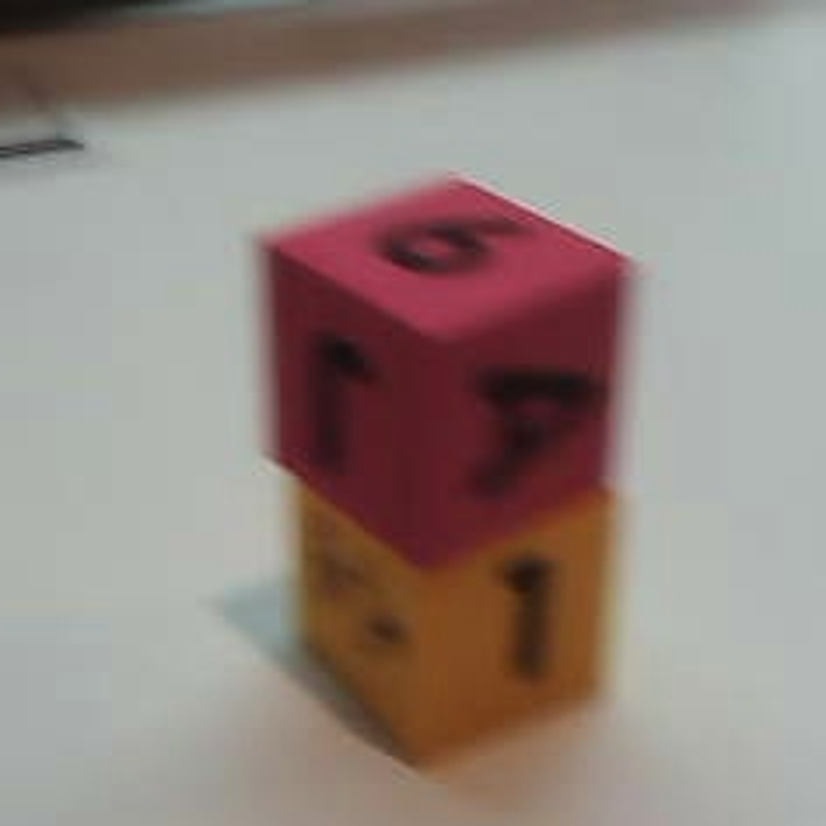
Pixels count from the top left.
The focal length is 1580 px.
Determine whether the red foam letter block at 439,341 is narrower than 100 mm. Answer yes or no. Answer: yes
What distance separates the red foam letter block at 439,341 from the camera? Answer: approximately 273 mm
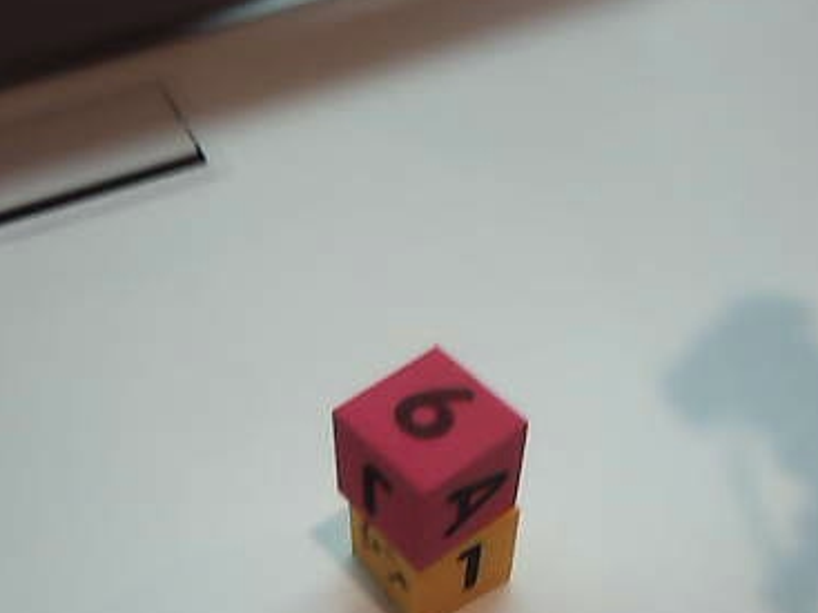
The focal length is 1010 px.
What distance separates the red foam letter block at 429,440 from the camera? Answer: approximately 357 mm
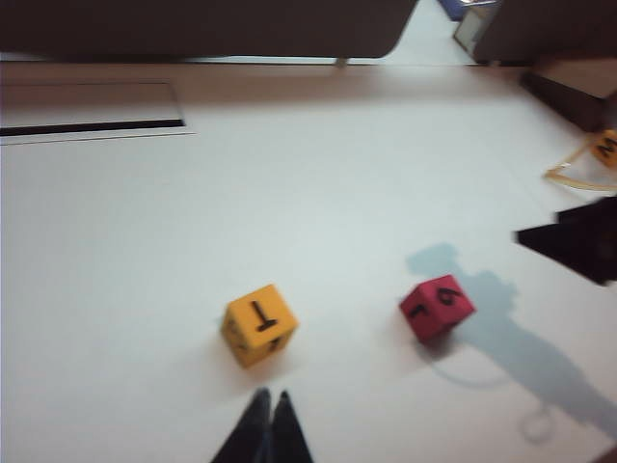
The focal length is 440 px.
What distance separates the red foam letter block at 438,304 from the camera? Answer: approximately 472 mm
